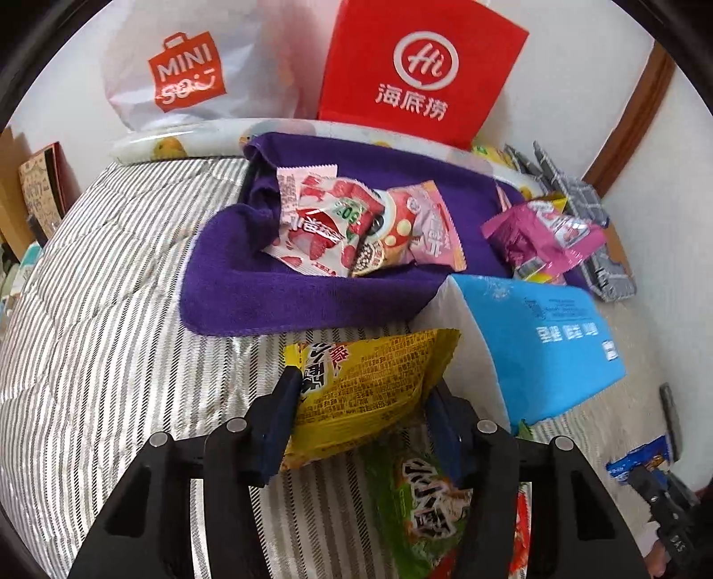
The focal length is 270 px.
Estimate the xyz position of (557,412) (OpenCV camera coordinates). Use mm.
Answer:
(94, 53, 100)

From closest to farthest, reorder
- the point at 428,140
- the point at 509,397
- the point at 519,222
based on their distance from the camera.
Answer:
the point at 509,397
the point at 519,222
the point at 428,140

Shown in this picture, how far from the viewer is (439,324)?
5.74 inches

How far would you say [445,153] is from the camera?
0.986ft

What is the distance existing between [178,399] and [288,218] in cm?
14.7

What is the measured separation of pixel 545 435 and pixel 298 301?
0.19 m

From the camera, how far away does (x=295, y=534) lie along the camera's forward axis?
9.1 cm

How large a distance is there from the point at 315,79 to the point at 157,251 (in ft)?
1.14

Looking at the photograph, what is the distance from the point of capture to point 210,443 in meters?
0.06

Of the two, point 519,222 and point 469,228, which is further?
point 469,228

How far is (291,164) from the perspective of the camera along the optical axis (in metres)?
0.26

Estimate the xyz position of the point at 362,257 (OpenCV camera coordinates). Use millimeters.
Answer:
(0, -30, 174)

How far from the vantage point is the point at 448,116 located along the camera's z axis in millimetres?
299

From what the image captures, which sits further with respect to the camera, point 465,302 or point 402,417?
point 465,302

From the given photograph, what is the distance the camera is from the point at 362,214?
0.535 ft

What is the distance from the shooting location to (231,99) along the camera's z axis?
0.710 ft

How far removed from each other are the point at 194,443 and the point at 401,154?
12.67 inches

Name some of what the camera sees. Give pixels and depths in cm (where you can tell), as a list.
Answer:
- yellow snack packet (370, 388): 9.6 cm
- red packet (522, 535)
- green packet (424, 499): 8.6 cm
- blue tissue pack (544, 343): 11.8 cm
- red paper bag (415, 71): 24.6 cm
- purple towel (276, 294): 13.1 cm
